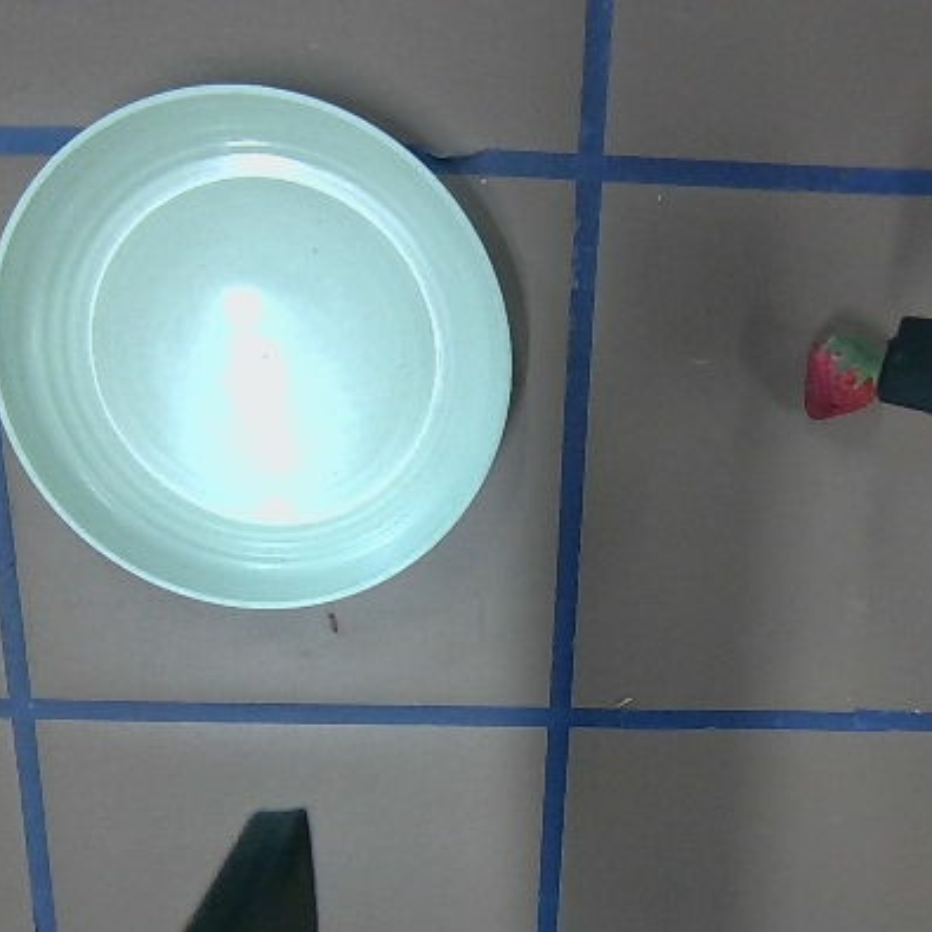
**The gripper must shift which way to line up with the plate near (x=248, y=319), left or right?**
Left.

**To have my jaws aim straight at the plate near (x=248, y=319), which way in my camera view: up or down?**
Up.

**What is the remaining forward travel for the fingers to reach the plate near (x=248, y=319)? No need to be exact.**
Around 291 mm.

